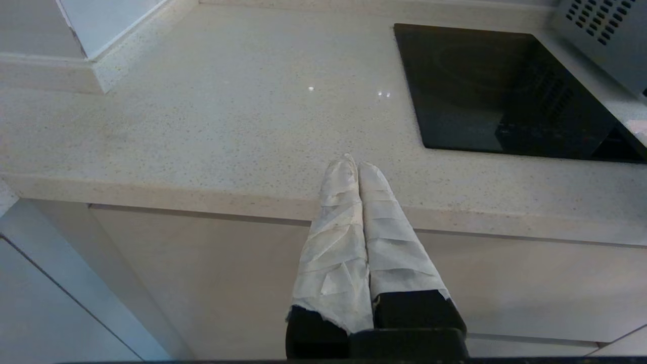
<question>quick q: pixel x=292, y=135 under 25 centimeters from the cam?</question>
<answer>No</answer>
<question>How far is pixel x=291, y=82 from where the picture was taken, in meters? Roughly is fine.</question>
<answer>0.51</answer>
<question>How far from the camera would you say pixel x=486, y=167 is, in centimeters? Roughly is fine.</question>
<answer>40</answer>
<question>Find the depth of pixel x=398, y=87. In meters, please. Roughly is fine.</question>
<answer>0.52</answer>
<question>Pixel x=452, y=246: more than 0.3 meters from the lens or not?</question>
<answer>Yes</answer>
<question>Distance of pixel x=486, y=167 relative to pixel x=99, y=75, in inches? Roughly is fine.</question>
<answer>21</answer>
